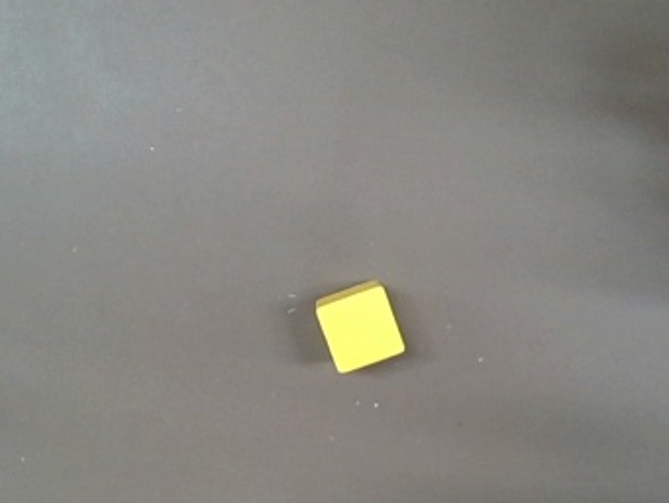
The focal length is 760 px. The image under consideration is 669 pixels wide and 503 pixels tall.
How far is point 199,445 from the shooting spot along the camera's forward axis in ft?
1.899

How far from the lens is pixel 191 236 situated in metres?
0.569

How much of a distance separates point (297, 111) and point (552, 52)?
0.190m

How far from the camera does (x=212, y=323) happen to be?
0.573 metres

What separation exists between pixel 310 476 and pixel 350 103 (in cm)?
28.5

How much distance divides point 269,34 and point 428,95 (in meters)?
0.124

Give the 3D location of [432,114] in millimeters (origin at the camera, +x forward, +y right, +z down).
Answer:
(565, 72, -99)

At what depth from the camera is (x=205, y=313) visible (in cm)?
57.3

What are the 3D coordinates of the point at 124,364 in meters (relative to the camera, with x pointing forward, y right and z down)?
(0.575, -0.161, 0.087)

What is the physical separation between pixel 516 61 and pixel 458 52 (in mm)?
44

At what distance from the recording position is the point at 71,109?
56.3 centimetres

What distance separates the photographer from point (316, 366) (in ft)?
1.889

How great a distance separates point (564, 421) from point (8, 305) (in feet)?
1.425

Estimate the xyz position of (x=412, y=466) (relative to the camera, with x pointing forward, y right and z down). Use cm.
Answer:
(58.1, 6.1, 16.7)

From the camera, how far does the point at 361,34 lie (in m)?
0.562

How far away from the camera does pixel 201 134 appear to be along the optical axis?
565 mm

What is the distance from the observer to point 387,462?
1.906 ft

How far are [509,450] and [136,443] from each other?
0.947 feet
